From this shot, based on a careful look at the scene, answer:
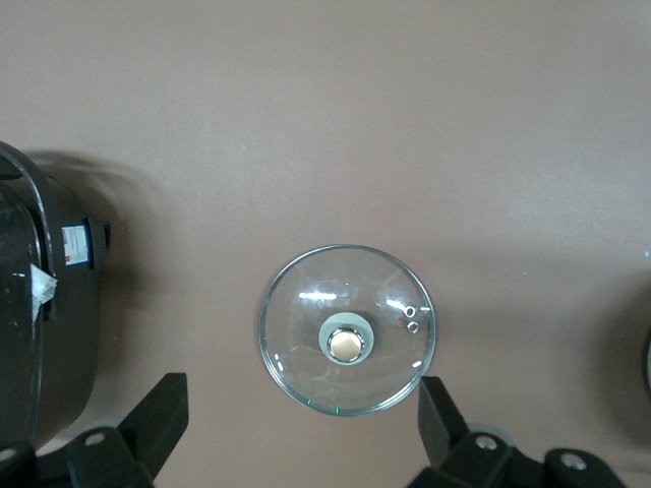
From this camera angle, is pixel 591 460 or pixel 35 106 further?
pixel 35 106

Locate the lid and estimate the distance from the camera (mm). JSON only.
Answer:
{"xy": [346, 329], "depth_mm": 488}

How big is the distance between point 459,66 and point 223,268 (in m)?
0.409

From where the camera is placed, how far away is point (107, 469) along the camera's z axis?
8.8cm

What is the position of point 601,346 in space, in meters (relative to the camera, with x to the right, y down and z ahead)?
(0.366, 0.131, 0.524)

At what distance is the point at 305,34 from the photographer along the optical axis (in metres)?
0.507

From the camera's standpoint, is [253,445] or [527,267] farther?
[253,445]

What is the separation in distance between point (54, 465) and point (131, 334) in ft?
1.683

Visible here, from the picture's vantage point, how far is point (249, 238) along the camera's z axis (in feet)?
1.768

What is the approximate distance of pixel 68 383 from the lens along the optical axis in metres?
0.469

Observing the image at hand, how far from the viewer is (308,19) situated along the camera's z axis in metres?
0.505

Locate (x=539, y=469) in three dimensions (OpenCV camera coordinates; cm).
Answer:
(5.5, 5.7, 10.1)

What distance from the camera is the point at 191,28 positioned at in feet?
1.688

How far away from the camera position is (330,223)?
0.530 meters

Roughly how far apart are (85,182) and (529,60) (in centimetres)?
61.1

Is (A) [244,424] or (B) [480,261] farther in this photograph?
(A) [244,424]

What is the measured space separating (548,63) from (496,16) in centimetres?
8.8

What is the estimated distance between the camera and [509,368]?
53.5cm
